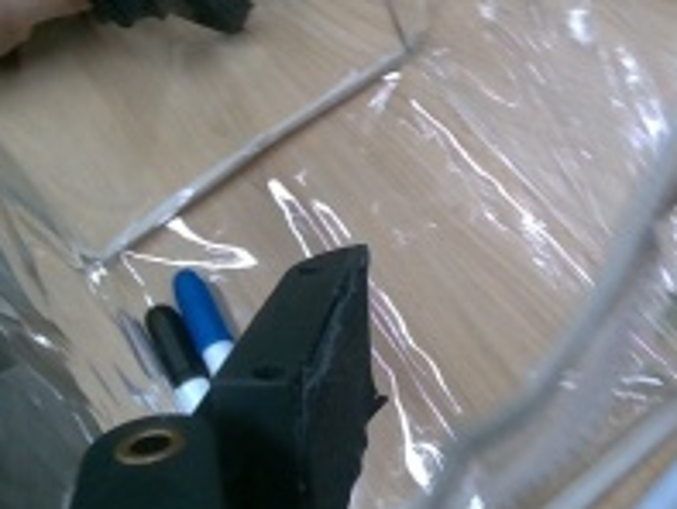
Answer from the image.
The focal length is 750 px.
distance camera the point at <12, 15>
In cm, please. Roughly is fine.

45cm

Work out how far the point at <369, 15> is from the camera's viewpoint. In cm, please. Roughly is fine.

44cm

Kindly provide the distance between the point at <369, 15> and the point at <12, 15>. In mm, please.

193mm

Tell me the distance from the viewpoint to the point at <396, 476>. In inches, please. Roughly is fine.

12in

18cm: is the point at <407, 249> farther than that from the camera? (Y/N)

Y

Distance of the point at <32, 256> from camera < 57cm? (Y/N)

Y

